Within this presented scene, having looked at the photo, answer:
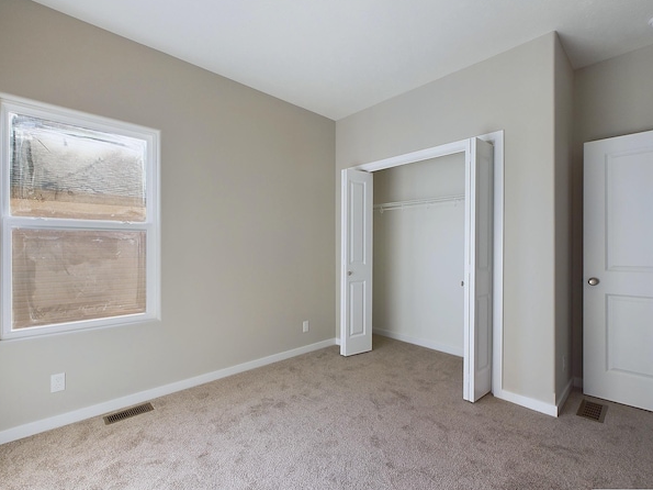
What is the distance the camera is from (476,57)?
293 centimetres

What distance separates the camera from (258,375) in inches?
129

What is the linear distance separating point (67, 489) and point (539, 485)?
252cm

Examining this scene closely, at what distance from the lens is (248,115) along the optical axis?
343cm

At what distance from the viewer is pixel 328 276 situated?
4248 mm

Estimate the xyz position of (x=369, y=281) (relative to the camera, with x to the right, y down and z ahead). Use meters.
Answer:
(0.52, 0.45, 4.08)

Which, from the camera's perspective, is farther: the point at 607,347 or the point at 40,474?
the point at 607,347

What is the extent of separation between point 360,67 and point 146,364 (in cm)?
321

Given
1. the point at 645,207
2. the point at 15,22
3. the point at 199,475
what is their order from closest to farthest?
the point at 199,475, the point at 15,22, the point at 645,207

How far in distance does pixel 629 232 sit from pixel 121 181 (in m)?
4.13

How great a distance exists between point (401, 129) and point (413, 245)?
151cm

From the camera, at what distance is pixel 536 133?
265 cm

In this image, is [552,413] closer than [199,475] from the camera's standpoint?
No

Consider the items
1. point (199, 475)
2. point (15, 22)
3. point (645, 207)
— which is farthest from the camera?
point (645, 207)

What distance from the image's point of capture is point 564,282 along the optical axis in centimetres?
280

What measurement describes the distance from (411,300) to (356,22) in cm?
320

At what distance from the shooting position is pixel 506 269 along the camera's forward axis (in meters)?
2.82

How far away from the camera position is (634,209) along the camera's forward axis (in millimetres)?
2684

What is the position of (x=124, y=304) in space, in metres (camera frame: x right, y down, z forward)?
(-1.66, 0.49, 2.70)

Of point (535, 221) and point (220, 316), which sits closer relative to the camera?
point (535, 221)

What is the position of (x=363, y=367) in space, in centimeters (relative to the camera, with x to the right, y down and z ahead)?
(39, 129, 351)

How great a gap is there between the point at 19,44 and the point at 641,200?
15.3 ft

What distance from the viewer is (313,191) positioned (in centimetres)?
408
